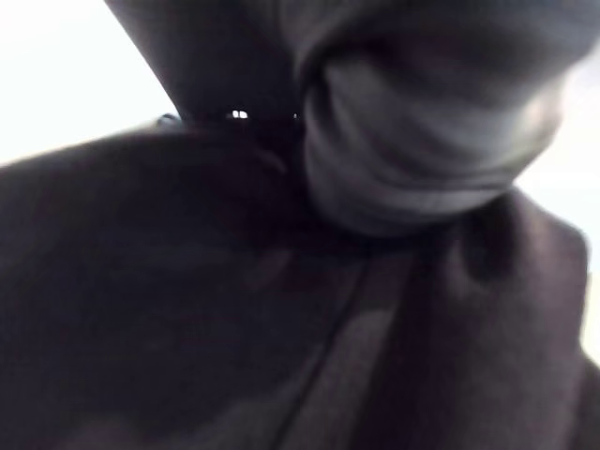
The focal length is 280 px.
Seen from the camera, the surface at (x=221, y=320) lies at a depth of 3.5 in.
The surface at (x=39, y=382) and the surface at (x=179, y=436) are 1.7 in apart.
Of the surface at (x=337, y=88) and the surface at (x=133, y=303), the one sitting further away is the surface at (x=133, y=303).
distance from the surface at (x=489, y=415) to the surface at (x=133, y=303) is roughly 4.1 in
